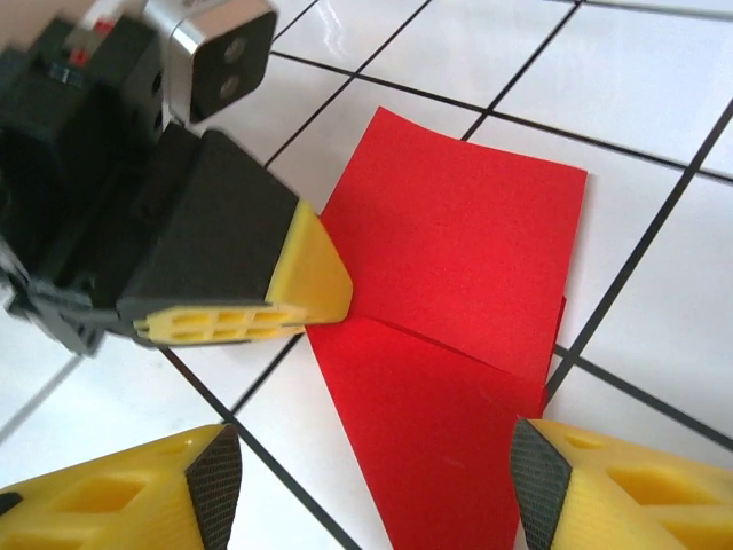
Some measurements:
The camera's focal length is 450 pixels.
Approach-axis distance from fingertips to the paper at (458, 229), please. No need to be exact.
~13 centimeters

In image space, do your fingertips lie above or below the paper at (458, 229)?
below

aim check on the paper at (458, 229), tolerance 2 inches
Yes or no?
yes

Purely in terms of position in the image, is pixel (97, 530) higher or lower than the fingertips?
lower

